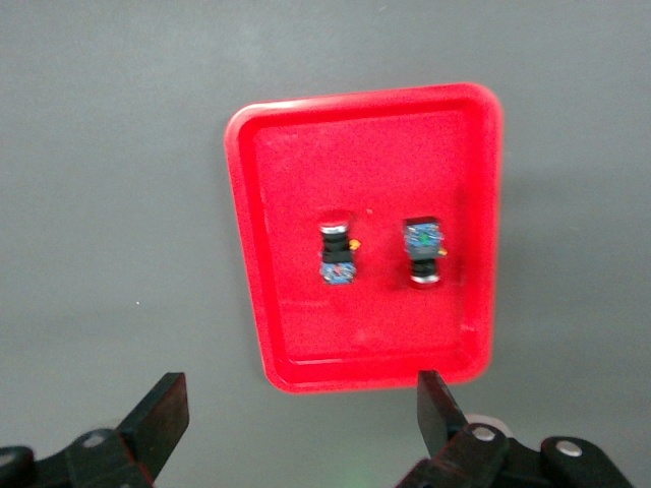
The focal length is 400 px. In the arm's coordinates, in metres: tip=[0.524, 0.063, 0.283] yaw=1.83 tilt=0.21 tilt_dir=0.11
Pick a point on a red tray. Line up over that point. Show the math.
Red tray: at (390, 157)
Spot straight below the gripper: (325, 237)
Offset right in the image ~ 0.067 m
Offset up in the image ~ 0.077 m
Image right, in the arm's axes = (cos(yaw), sin(yaw)) = (cos(1.83), sin(1.83)) = (-0.256, 0.967)
Image up, in the arm's axes = (-sin(yaw), cos(yaw)) = (-0.967, -0.256)
Move = offset right * image right + offset up * image up = 0.067 * (-0.256, 0.967) + 0.077 * (-0.967, -0.256) = (-0.092, 0.045) m
Goal = tip + move = (0.524, 0.063) + (-0.092, 0.045) = (0.432, 0.108) m
Length of the move = sqrt((-0.092)**2 + 0.045**2) = 0.102 m
Lined up to begin with (within 0.02 m)? 0.102 >= 0.02, so no
